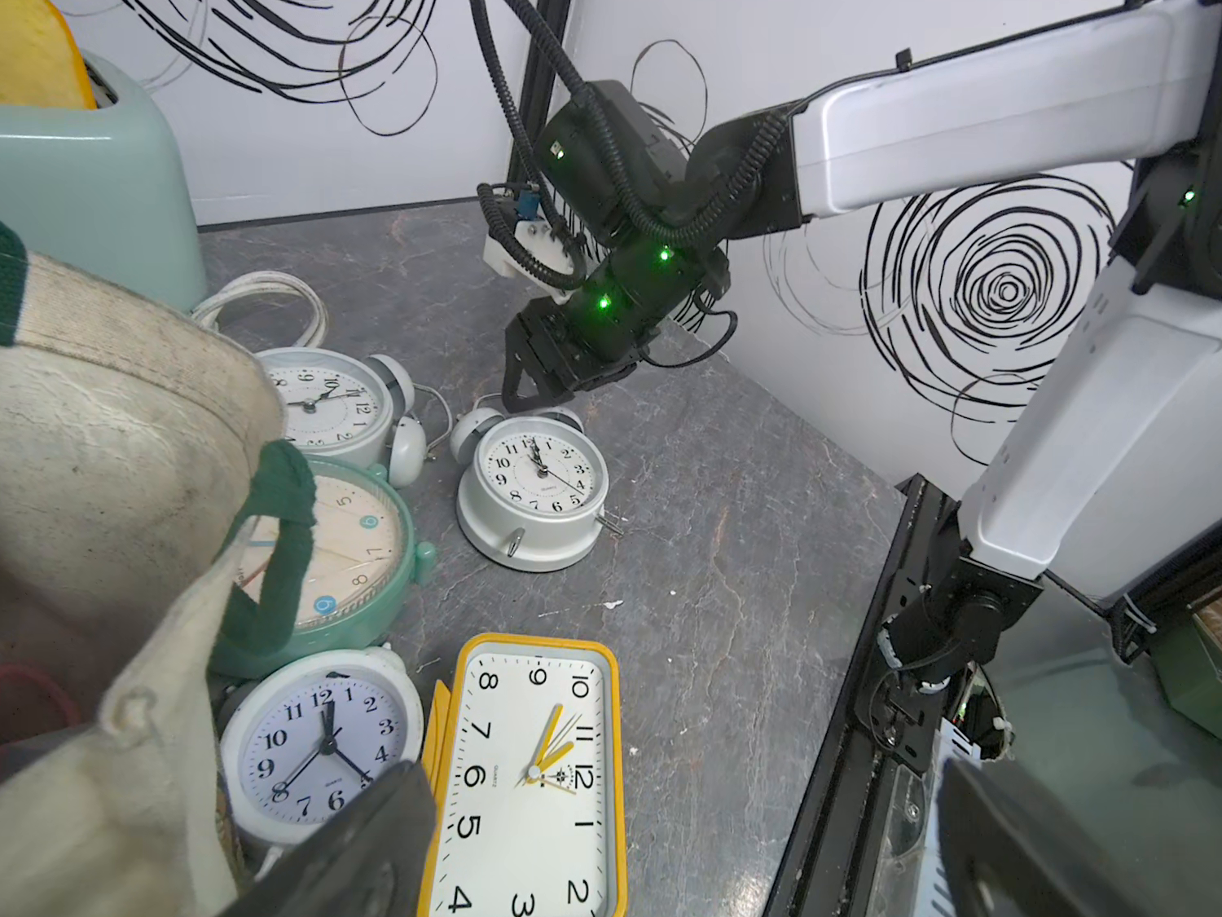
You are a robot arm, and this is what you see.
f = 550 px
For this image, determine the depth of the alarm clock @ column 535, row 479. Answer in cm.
42.5 centimetres
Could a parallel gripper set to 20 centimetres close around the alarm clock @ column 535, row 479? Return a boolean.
True
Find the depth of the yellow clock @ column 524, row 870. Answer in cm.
27.2 centimetres
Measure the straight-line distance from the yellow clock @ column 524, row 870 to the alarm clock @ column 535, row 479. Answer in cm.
23.9 centimetres
